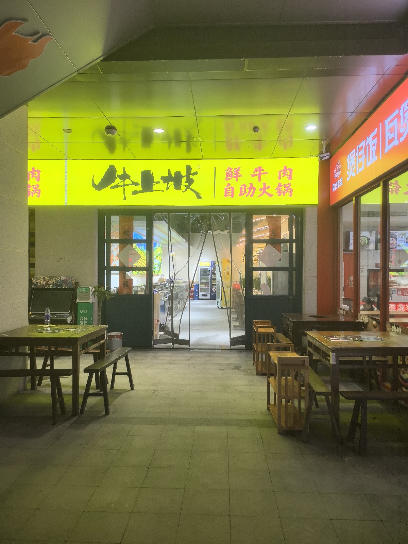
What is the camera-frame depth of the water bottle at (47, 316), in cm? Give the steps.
Opposite edges: (47, 306), (47, 325)
Actual span parallel to the image plane ≈ 23.7 cm
Apparent span = 325 − 306 = 19 px
Focal length ≈ 420 px
Depth = focal length × actual span / apparent span = 420 × 23.7 / 19 = 523.9 cm
